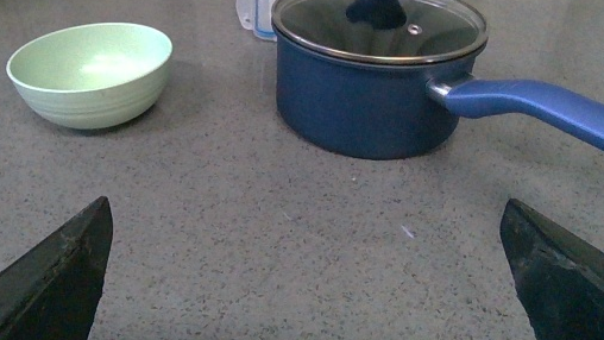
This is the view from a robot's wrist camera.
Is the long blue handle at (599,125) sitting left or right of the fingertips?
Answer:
Right.
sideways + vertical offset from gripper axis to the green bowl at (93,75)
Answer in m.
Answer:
0.166 metres left and 0.132 metres down.
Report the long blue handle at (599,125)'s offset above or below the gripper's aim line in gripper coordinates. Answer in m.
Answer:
0.059 metres down.
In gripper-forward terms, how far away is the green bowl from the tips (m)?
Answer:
About 0.327 metres.
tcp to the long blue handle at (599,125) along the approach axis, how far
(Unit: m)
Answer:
About 0.126 metres.
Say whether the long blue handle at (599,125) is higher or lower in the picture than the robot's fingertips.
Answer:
Higher.
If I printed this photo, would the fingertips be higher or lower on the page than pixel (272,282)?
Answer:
Higher.
